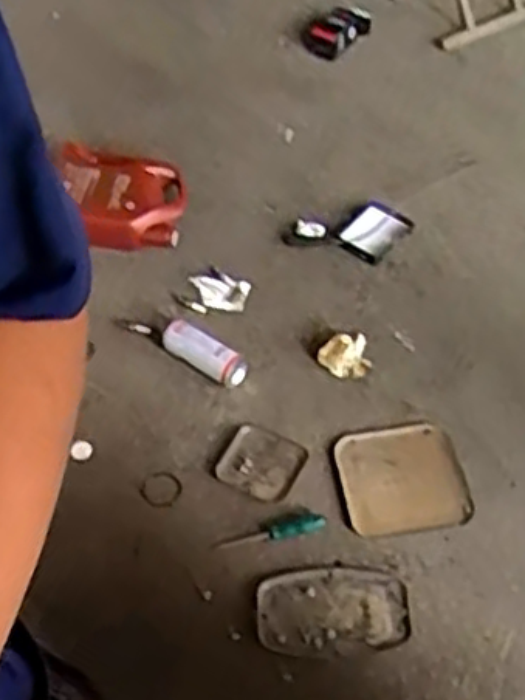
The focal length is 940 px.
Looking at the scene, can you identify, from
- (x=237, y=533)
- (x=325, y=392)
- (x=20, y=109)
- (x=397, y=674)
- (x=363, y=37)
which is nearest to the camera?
(x=20, y=109)

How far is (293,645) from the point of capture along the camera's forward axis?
4.778 ft

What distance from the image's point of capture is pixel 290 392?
5.756 ft

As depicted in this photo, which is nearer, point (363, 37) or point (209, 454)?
point (209, 454)

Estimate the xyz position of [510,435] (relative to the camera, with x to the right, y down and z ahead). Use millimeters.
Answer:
(436, 155, 1673)

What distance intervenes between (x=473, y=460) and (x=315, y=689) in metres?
0.500

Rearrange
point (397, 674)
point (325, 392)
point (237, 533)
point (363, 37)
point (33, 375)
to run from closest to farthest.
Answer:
point (33, 375)
point (397, 674)
point (237, 533)
point (325, 392)
point (363, 37)

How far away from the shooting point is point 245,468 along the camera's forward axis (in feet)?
5.466

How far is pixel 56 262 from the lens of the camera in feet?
1.092

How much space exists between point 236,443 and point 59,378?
1.350 meters

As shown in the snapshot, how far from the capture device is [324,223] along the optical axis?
6.437 ft

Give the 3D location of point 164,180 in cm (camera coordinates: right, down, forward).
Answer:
(-20.5, -34.8, 201.0)

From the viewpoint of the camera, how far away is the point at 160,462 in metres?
1.696

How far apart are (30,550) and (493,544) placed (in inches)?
53.32

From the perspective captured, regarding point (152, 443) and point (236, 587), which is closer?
point (236, 587)

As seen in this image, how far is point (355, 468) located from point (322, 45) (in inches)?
41.73

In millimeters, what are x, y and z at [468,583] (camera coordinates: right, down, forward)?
(340, 386, 1536)

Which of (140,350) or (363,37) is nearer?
(140,350)

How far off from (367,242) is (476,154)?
10.36 inches

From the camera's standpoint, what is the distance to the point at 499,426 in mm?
1696

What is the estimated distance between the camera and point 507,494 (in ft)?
5.344

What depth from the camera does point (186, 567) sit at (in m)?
1.557

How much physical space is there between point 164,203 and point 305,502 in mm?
744
